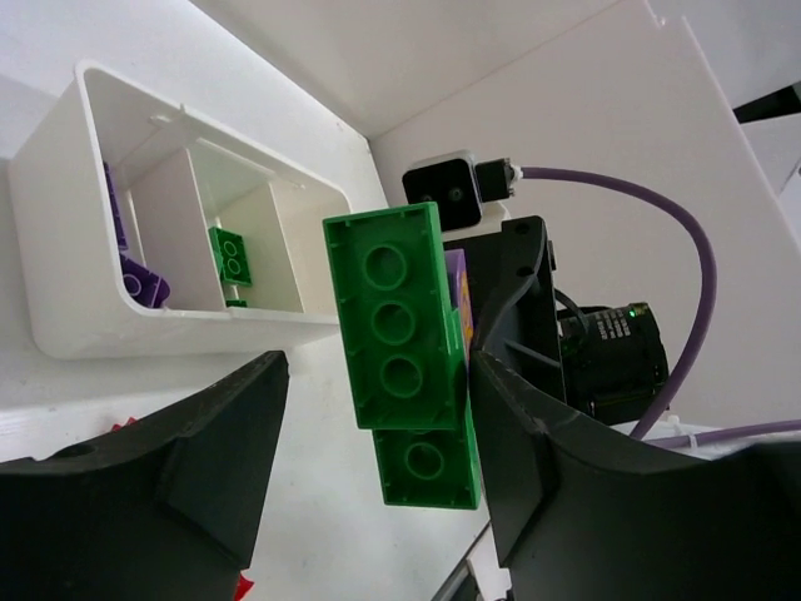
In the horizontal range covered by the green lego at [227, 243] and the green brick at [402, 337], is the green lego at [227, 243] at the left or right end?
1. left
2. right
1
If you're looking at the green lego at [227, 243] in the image and want to look at the green brick at [402, 337] next, which way do you shift your gaze, left or right?
1. left
2. right
2
A scan reads the image's pixels row by row starting from the top. Which does it reach first, the green brick at [402, 337] or the green lego at [227, 243]?
1. the green brick
2. the green lego
2
With y measured upward from the image's bottom edge, is the y of the green brick at [402, 337] less than the y of the green lego at [227, 243]?
1. no
2. yes
2
If the green brick at [402, 337] were picked up and set down right beside the green lego at [227, 243], would it have moved mostly away from the camera or toward the camera?
1. toward the camera
2. away from the camera
2
